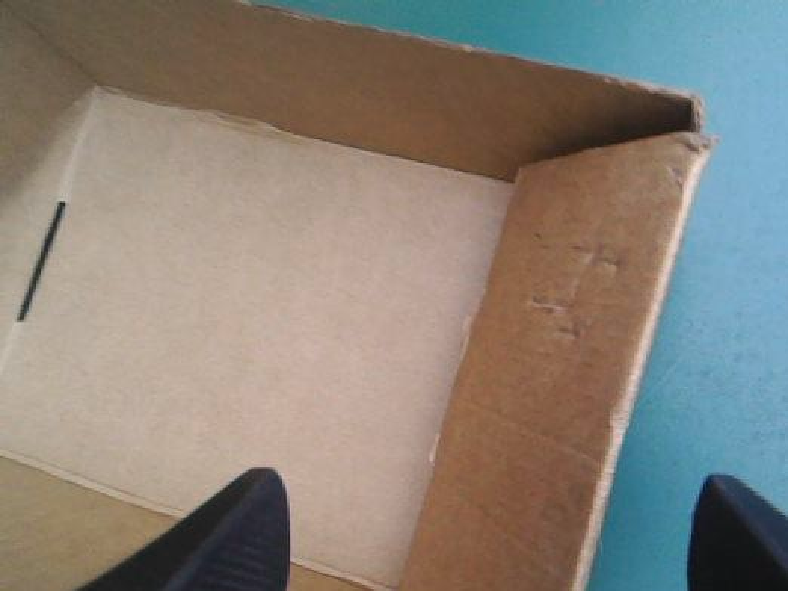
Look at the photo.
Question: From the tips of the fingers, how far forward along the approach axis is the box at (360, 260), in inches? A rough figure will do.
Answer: 8

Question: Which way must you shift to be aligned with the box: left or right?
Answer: left

